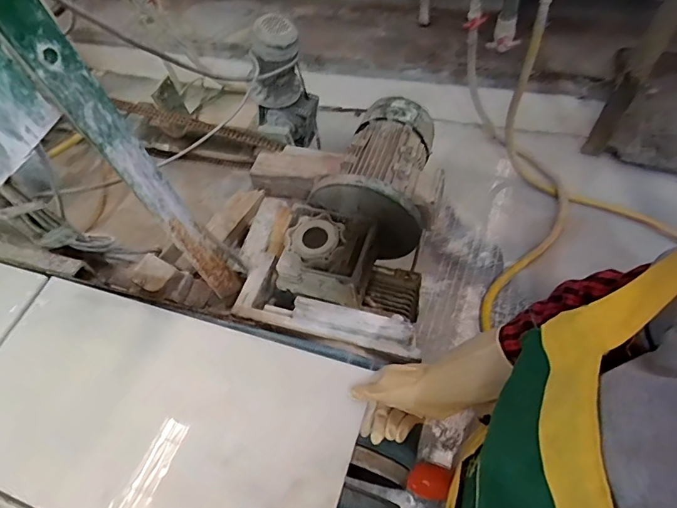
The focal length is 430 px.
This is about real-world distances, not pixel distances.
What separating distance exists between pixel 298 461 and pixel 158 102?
1641 mm

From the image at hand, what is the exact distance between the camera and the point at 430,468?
1.20 meters

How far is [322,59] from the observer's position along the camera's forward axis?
237.2 cm

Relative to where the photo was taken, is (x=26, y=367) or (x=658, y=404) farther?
(x=26, y=367)

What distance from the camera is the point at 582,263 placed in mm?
1564

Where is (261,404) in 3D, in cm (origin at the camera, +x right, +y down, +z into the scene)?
(-10.7, 21.0, 60.5)

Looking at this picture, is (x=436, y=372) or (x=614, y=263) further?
(x=614, y=263)

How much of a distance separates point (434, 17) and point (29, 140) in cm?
232.9

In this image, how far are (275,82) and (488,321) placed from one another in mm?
1055

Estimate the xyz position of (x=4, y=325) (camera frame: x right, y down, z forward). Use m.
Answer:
(-0.555, 0.119, 0.718)

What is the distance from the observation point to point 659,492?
0.696 feet

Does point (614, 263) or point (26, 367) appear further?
point (614, 263)

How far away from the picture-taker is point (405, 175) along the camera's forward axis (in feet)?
2.32

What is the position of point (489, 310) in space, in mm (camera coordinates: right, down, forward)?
(503, 187, 1442)

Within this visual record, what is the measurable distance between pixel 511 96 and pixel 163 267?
175.7cm

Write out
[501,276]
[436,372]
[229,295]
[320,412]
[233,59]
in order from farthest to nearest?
[233,59]
[501,276]
[229,295]
[320,412]
[436,372]

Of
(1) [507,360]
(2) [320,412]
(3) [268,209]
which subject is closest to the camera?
(1) [507,360]

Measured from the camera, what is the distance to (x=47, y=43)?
0.39 m

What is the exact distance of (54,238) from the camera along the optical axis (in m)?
0.86

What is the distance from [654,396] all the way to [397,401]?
34.0 centimetres

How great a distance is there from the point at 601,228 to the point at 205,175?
152.6 cm

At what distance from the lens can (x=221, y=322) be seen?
0.69 m

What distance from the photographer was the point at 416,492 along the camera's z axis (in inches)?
46.06
